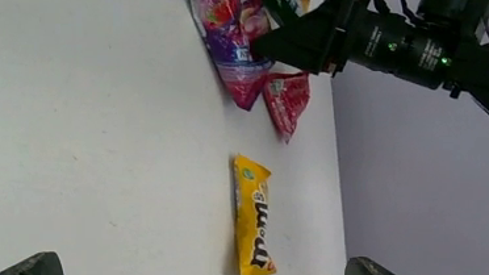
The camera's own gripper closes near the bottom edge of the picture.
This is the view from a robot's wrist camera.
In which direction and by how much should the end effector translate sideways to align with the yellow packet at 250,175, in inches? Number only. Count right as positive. +1.4
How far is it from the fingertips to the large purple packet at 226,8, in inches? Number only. 16.3
